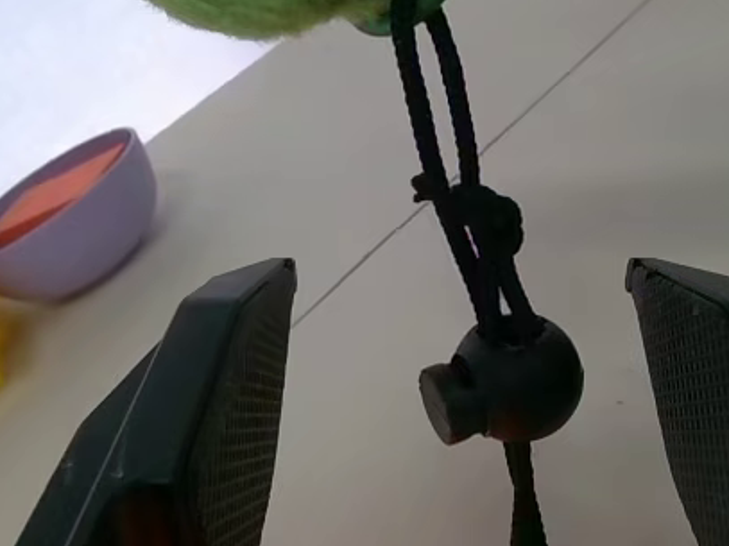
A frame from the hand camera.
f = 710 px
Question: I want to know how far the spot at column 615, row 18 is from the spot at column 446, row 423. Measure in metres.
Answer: They're about 0.34 metres apart.

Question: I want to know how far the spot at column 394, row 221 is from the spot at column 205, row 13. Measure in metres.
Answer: They're about 0.24 metres apart.

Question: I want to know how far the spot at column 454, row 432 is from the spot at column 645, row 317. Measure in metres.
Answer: They're about 0.03 metres apart.

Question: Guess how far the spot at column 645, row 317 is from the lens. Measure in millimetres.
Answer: Somewhere near 105 millimetres.

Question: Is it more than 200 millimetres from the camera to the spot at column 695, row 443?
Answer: no

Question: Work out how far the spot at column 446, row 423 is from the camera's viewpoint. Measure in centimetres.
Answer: Estimated at 10 centimetres.

